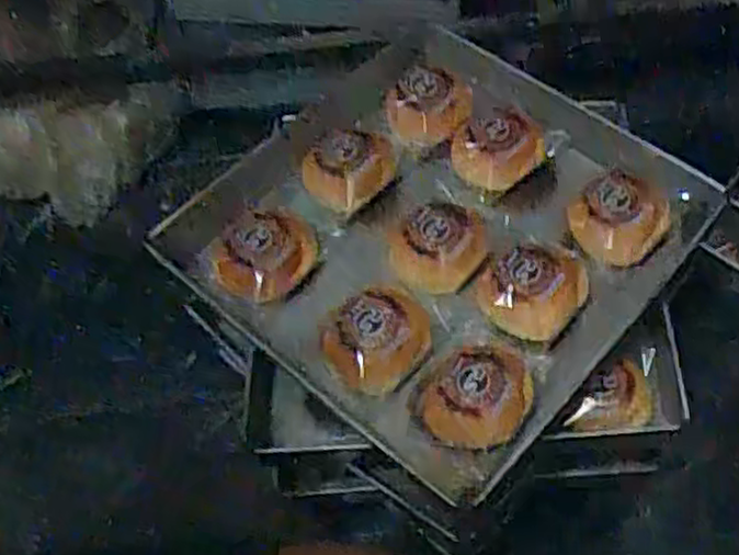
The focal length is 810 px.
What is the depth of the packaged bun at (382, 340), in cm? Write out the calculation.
Endpoints: (336, 377), (418, 302)
Actual size ≈ 10.3 cm
Size in pixels = √((418 − 336)² + (377 − 302)²) = 111 px
Distance = focal length × actual size / size in pixels = 810 × 10.3 / 111 = 75.2 cm
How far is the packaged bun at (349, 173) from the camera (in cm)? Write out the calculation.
Endpoints: (313, 196), (383, 136)
Actual size ≈ 9.7 cm
Size in pixels = √((383 − 313)² + (196 − 136)²) = 92 px
Distance = focal length × actual size / size in pixels = 810 × 9.7 / 92 = 85.4 cm
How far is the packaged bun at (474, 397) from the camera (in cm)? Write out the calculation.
Endpoints: (414, 399), (533, 399)
Actual size ≈ 10.5 cm
Size in pixels = 533 − 414 = 119 px
Distance = focal length × actual size / size in pixels = 810 × 10.5 / 119 = 71.5 cm
